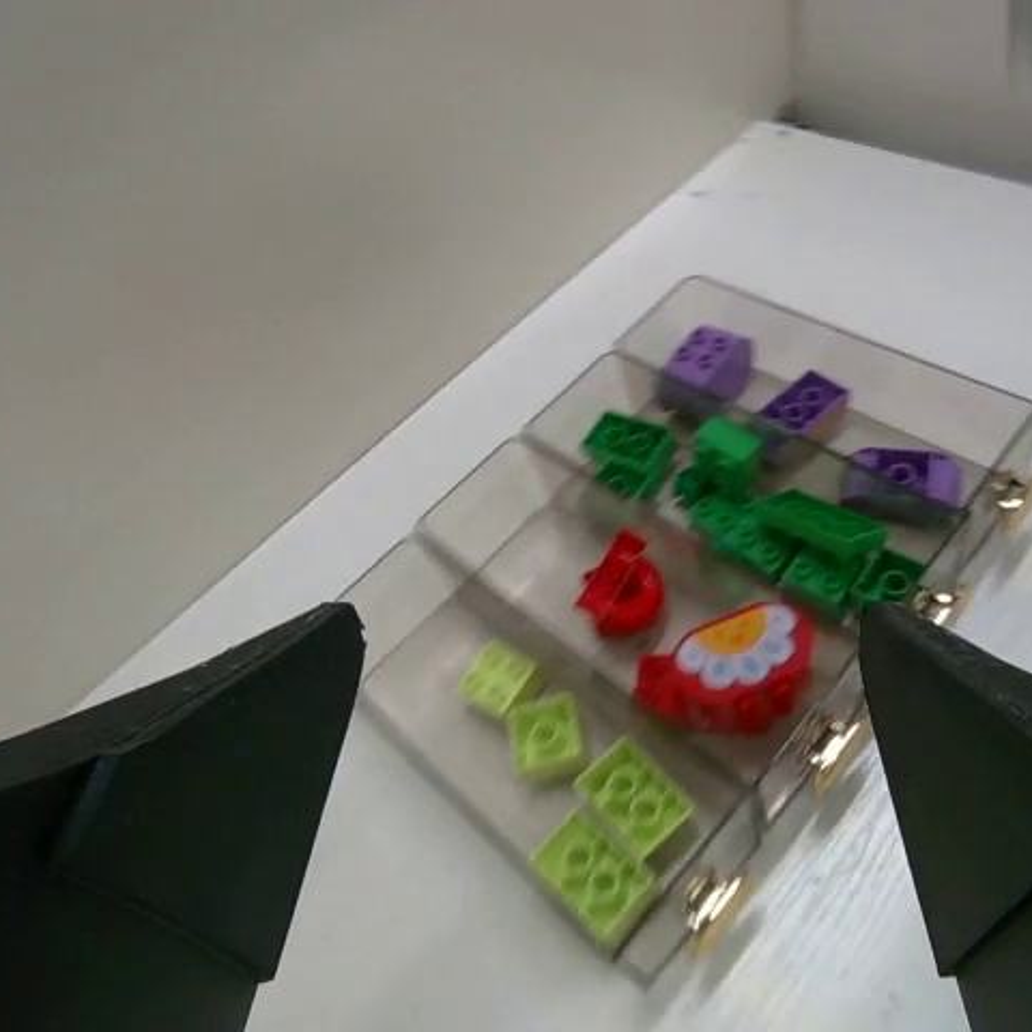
Q1. Which object is physically narrower, the red lego at pixel [738, 671] or the green brick at pixel [603, 886]? Format: JSON
A1. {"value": "green brick"}

Q2. From the purple lego at pixel [708, 370], which vertical direction in the image leads to the green brick at pixel [603, 886]? Say up or down. Format: JSON
A2. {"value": "down"}

Q3. Please state whether the purple lego at pixel [708, 370] is down or up from the red lego at pixel [738, 671] in the image frame. Format: JSON
A3. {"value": "up"}

